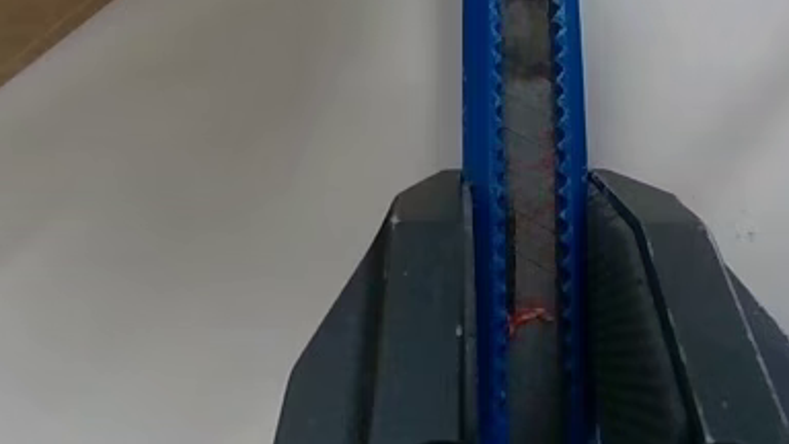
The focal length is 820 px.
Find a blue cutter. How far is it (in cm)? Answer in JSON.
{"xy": [524, 62], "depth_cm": 10.1}
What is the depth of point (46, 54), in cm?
12.0
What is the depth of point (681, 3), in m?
0.116
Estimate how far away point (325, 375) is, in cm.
6.7
